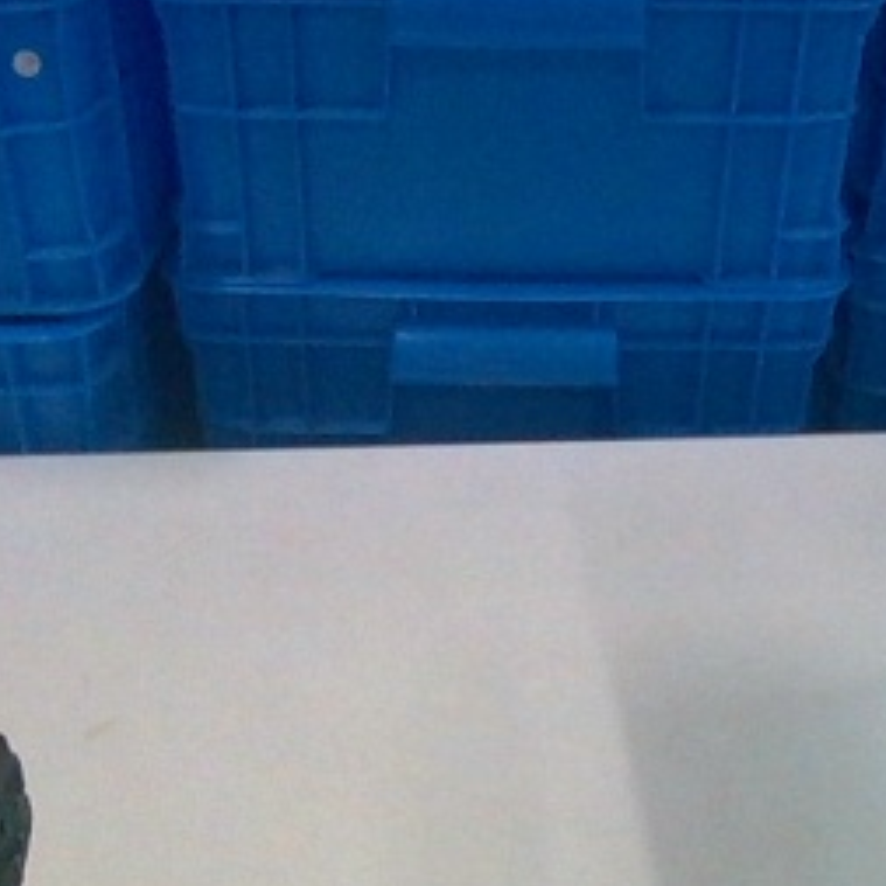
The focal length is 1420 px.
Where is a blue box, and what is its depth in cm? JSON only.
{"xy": [309, 362], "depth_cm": 66.1}
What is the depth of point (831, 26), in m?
0.588
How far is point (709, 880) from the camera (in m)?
0.410
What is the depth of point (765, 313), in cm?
65.0
